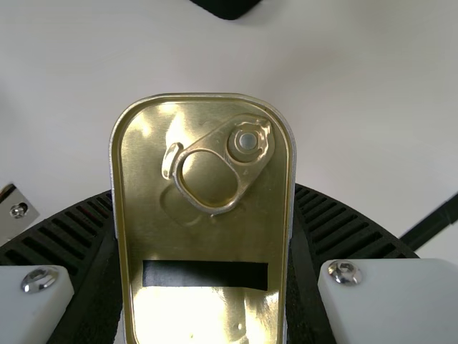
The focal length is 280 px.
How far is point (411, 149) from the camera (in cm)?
22.9
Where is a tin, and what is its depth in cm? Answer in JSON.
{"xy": [204, 236], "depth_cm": 8.6}
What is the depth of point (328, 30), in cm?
22.2
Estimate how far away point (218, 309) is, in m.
0.09
